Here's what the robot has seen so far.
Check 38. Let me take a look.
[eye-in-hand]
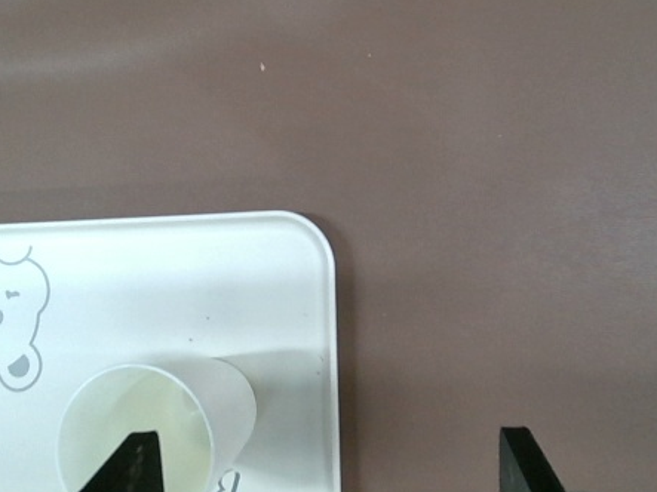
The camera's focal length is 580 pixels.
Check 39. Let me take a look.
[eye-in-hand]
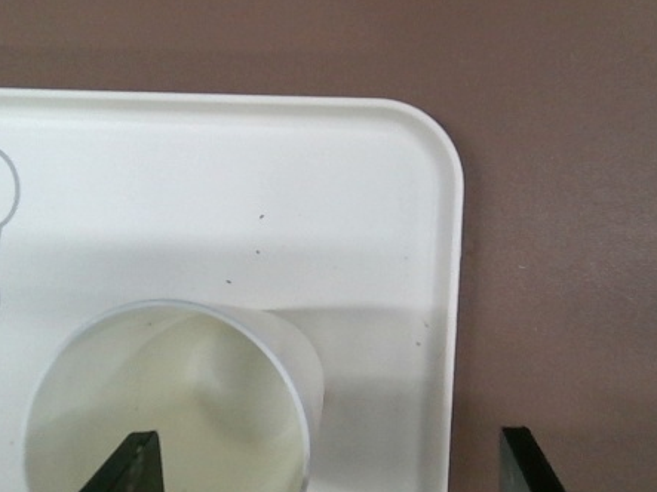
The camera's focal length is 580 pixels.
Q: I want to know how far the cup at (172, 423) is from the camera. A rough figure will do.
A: 9 inches
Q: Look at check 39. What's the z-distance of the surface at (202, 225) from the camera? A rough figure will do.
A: 9 inches
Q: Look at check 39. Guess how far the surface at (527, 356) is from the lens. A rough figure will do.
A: 9 inches
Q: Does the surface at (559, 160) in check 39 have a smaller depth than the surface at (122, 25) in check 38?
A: yep
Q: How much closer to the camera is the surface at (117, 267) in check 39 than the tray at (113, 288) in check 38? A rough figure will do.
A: 5 inches
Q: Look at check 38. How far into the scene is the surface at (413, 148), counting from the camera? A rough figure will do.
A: 13 inches
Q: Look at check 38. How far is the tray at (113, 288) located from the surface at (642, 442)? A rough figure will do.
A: 12 inches
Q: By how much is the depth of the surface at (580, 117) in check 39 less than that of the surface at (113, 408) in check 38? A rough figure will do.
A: 3 inches
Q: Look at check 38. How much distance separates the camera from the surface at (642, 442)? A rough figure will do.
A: 11 inches
